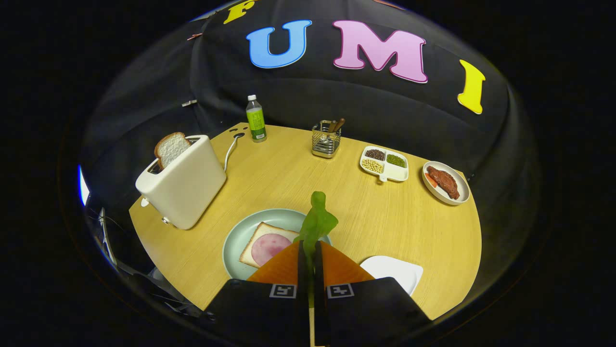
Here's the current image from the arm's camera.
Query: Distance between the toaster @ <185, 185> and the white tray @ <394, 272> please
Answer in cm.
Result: Around 46.0cm, point to point.
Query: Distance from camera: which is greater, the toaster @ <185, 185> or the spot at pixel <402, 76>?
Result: The spot at pixel <402, 76> is further.
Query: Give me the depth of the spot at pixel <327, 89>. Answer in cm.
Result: Close to 52.4cm.
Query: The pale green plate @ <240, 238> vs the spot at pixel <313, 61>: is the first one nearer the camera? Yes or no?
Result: yes
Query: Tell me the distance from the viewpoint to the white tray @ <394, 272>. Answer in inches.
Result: Approximately 8.5in.
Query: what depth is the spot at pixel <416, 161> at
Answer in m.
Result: I'd say 0.493m.
